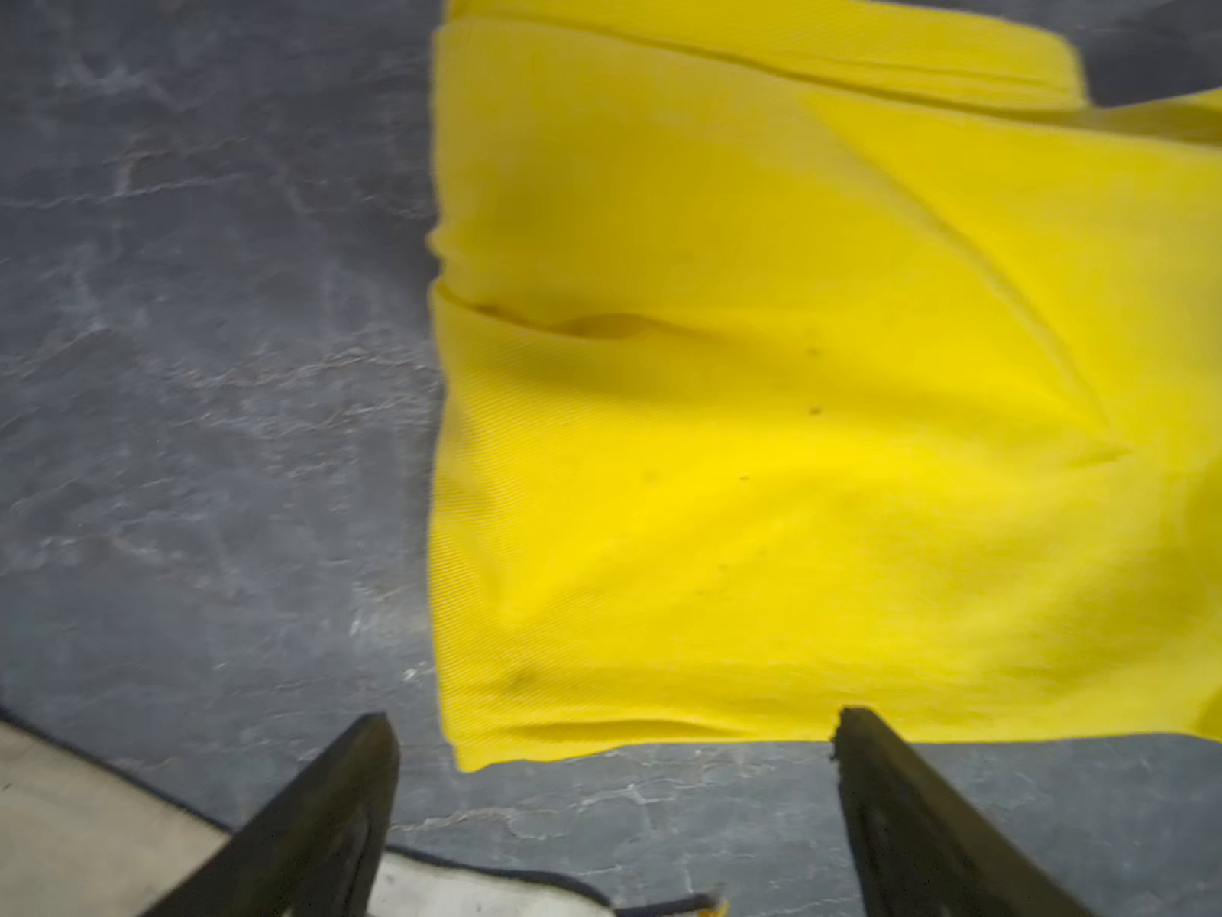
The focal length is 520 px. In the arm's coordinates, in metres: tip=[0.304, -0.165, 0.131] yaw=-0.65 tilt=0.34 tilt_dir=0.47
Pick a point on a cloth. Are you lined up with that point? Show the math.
Cloth: at (884, 335)
Where the gripper would land: (563, 560)
Error right in the image ≈ 0.106 m
Error up in the image ≈ 0.073 m
Image right, in the arm's axes = (cos(yaw), sin(yaw)) = (cos(-0.65), sin(-0.65)) = (0.796, -0.605)
Image up, in the arm's axes = (-sin(yaw), cos(yaw)) = (0.605, 0.796)
Move = error right * image right + error up * image up = 0.106 * (0.796, -0.605) + 0.073 * (0.605, 0.796) = (0.129, -0.006) m
Target = tip + move = (0.304, -0.165) + (0.129, -0.006) = (0.433, -0.171) m
Length of the move = sqrt(0.129^2 + (-0.006)^2) = 0.129 m
Lined up (within 0.02 m)? 0.129 >= 0.02, so no
